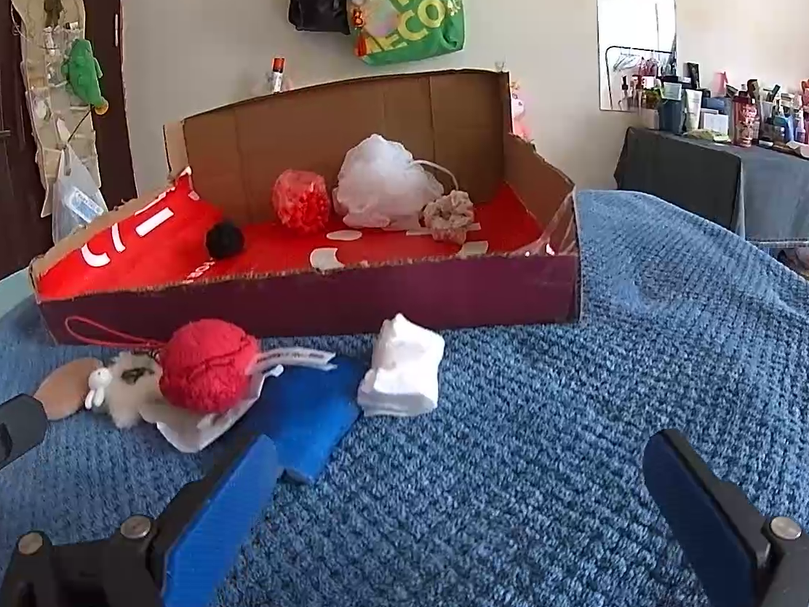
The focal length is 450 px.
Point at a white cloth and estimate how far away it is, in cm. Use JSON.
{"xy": [399, 386], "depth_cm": 16.8}
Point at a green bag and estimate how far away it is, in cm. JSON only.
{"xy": [415, 18], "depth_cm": 107.5}
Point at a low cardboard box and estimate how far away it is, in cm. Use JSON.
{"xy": [451, 120], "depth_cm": 41.6}
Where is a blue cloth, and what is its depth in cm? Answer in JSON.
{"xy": [479, 573], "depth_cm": 10.5}
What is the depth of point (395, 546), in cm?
11.5
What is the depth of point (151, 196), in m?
0.356
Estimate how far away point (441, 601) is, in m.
0.097
